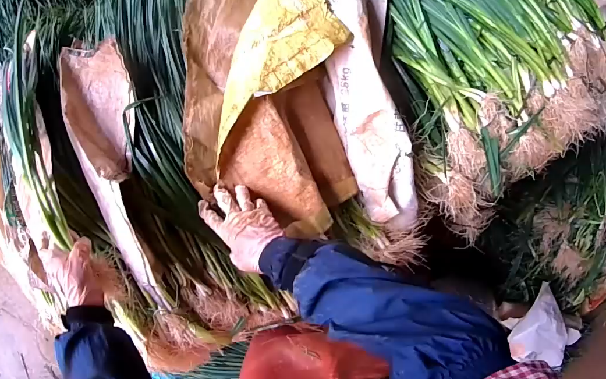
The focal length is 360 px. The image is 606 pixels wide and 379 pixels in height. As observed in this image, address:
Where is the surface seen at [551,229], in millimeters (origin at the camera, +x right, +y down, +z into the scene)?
(849, 187, 1031)

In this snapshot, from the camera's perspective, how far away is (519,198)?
111.1cm

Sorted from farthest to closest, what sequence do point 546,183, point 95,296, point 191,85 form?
point 546,183, point 191,85, point 95,296

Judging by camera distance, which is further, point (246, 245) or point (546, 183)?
point (546, 183)

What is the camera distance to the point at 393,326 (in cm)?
29.2

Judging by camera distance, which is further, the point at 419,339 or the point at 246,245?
the point at 246,245

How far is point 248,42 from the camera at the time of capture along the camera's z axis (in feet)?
1.644

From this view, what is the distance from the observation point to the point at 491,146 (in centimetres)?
56.5

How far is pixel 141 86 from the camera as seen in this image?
1.820ft

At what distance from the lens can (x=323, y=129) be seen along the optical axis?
60.3cm

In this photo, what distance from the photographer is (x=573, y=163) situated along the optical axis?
1.092 meters

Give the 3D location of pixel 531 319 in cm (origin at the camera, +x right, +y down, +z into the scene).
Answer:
(79.5, 53.3, 106.5)

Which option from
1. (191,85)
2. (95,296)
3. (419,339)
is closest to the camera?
(419,339)

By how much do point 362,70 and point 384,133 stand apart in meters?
0.109

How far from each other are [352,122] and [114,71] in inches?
17.01

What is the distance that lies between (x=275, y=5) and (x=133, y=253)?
41.5cm

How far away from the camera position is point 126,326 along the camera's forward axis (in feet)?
1.705

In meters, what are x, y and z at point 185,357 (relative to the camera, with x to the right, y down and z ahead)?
(-0.211, 0.298, 0.552)

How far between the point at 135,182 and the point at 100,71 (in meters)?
0.233

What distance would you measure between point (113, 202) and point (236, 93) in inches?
9.19

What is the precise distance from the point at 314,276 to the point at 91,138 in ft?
1.354

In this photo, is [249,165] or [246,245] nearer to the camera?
[246,245]

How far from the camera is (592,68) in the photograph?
0.499 metres
